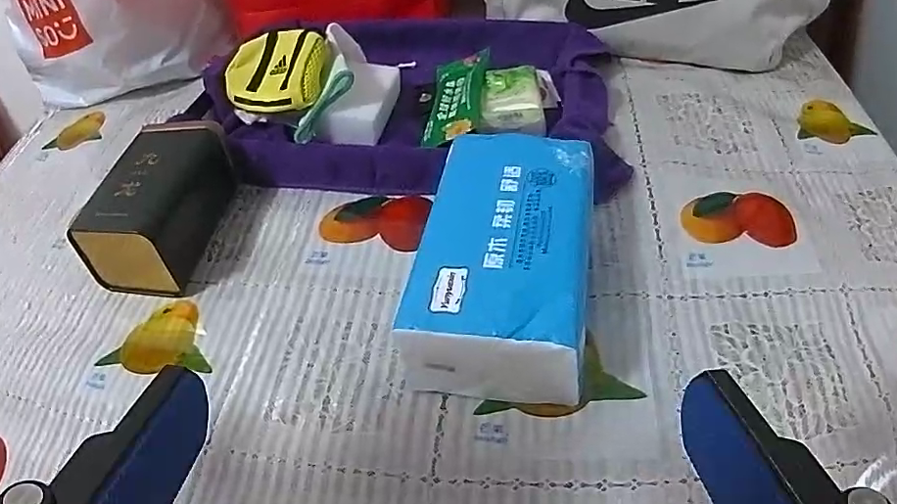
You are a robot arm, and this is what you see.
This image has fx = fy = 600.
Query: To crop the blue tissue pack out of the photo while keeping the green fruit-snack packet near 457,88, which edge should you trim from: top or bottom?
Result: bottom
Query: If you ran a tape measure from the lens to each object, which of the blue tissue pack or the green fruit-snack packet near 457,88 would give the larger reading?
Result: the green fruit-snack packet
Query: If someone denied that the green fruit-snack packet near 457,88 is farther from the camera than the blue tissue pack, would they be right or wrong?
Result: wrong
